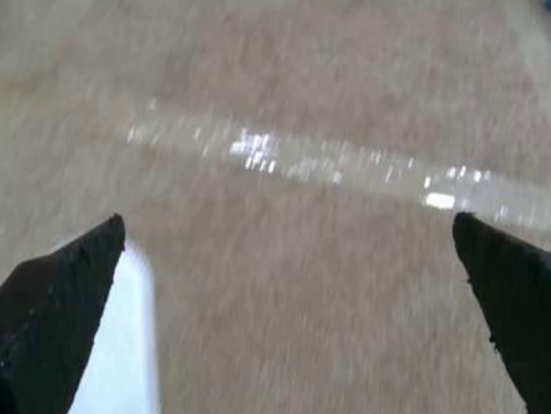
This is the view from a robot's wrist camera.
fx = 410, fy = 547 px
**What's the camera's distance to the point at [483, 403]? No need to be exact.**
~254 millimeters

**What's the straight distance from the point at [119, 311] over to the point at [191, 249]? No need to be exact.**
~60 millimeters

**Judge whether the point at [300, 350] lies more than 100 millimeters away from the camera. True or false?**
True

